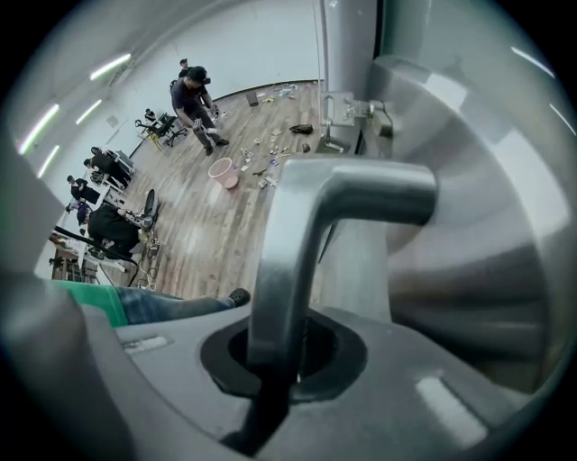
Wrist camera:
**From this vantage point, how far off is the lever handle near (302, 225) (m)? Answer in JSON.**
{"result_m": 0.06}

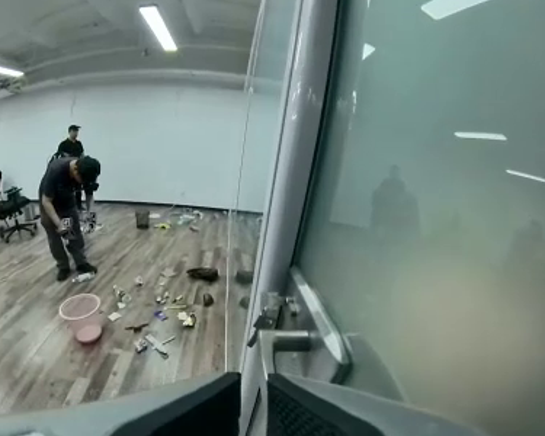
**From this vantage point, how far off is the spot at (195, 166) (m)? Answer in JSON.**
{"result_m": 4.29}

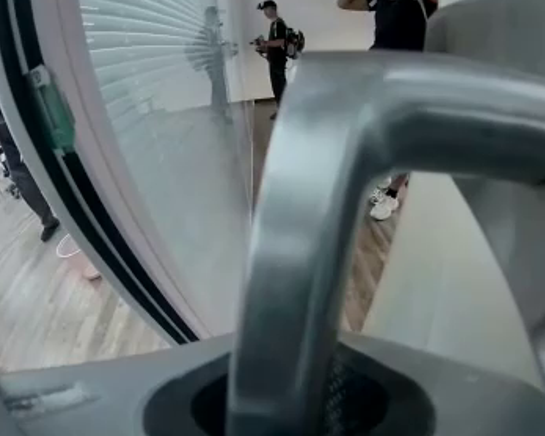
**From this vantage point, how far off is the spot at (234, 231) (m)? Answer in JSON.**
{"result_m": 1.24}

